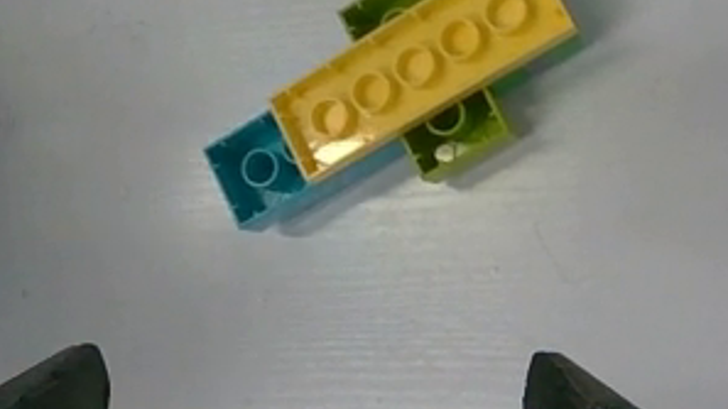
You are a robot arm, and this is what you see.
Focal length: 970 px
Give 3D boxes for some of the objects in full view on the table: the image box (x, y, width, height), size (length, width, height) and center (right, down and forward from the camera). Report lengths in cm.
- blue toy brick: [206, 113, 105, 117]; [3.4, 2.6, 2.6]; [-3.3, -1.0, 34.0] cm

